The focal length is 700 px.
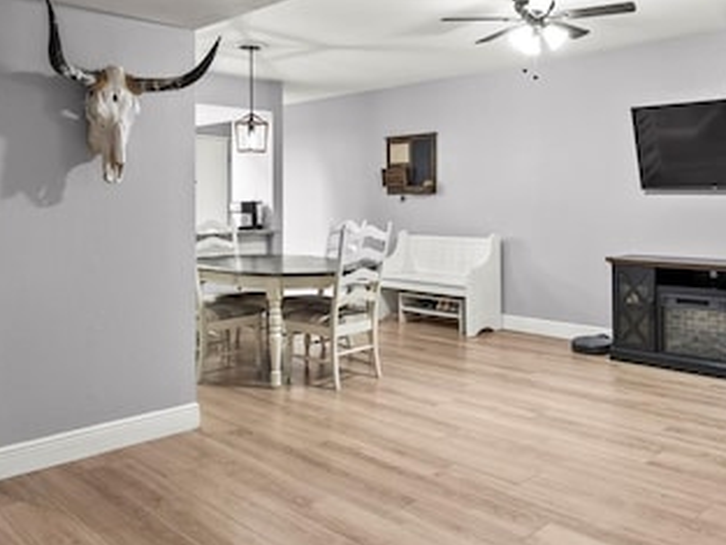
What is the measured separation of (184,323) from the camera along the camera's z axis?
155 inches

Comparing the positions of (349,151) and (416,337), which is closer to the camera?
(416,337)

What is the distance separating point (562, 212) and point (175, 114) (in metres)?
3.60

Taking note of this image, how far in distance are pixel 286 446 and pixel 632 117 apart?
371 cm

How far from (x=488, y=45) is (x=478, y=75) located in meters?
1.27

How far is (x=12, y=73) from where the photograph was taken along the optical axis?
329 centimetres

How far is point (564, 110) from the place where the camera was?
5.95 m

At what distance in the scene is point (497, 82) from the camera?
255 inches

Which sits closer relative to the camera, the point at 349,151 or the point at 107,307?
the point at 107,307

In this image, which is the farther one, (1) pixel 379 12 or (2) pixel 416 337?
(2) pixel 416 337

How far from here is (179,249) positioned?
3.90 metres

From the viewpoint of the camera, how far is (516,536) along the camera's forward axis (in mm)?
2670

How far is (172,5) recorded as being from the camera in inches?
134

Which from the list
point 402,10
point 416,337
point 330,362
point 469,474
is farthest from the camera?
point 416,337

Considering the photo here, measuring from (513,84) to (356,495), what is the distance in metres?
4.46

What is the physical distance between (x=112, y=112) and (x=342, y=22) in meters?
1.93

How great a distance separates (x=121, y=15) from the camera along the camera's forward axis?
3575mm

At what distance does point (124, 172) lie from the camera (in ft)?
12.0

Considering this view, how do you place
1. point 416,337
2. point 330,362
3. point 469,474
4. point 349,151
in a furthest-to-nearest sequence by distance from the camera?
point 349,151, point 416,337, point 330,362, point 469,474

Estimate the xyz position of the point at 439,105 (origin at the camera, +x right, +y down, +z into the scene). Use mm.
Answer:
(800, -1727, 7042)

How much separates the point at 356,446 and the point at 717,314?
2.79 m

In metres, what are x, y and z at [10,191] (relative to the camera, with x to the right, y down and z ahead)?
(-1.60, -0.38, 3.34)

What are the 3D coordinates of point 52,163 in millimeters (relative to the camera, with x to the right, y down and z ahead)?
(-1466, -531, 3437)
